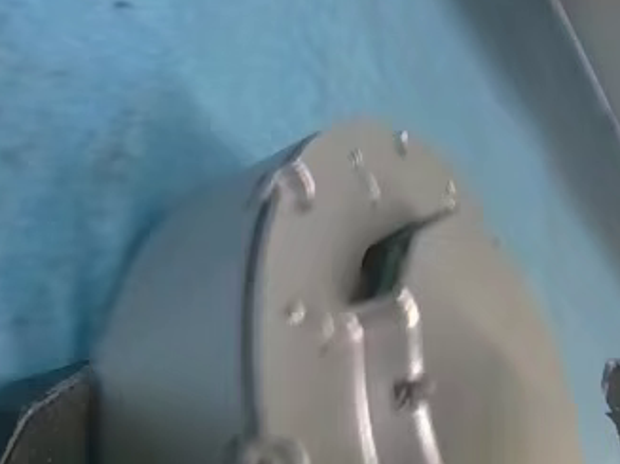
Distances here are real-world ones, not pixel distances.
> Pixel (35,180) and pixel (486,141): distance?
19.1 centimeters.
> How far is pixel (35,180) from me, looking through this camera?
10.2 centimeters.
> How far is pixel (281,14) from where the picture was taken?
17.2 centimeters.
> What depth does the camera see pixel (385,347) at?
9.3 centimeters.
